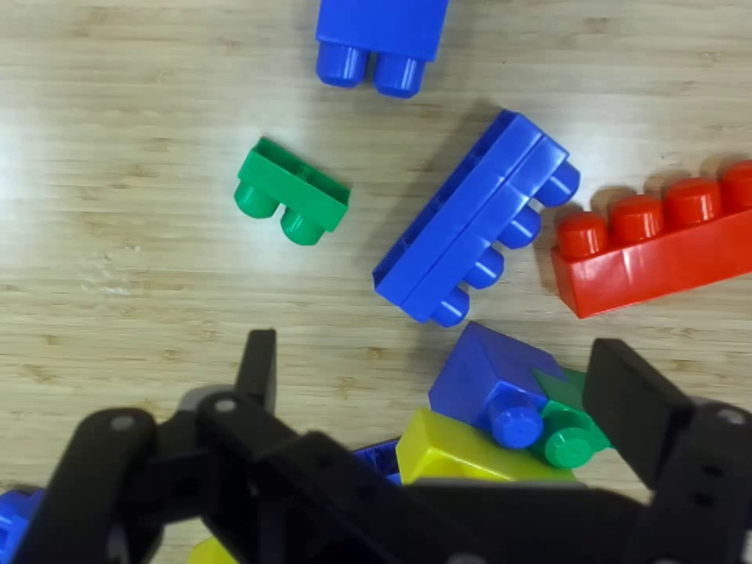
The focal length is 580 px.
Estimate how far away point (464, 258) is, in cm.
32.8
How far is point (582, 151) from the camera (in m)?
0.34
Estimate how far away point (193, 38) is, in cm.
32.3
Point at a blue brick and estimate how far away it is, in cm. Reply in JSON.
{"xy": [389, 28], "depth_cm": 29.0}
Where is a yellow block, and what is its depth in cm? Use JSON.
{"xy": [445, 449], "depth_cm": 28.7}
